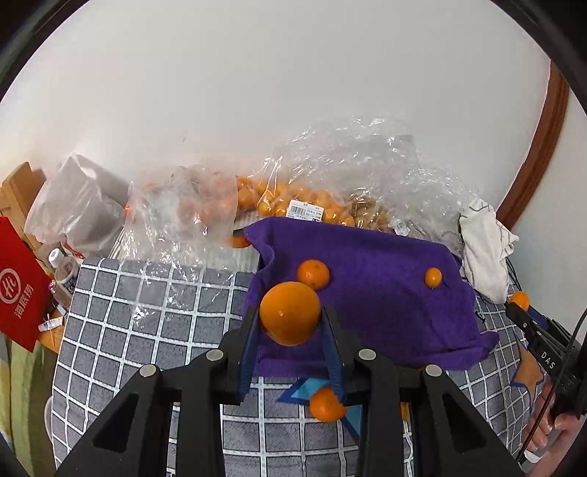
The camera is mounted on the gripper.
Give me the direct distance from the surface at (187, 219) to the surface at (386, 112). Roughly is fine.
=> 0.38 meters.
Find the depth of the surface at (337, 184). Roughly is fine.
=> 0.38 meters.
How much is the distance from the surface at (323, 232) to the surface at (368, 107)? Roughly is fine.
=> 0.25 meters.
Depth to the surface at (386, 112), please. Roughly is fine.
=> 0.33 meters.
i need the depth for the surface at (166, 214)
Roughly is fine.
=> 0.28 meters.
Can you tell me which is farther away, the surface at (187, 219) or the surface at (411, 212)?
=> The surface at (411, 212).
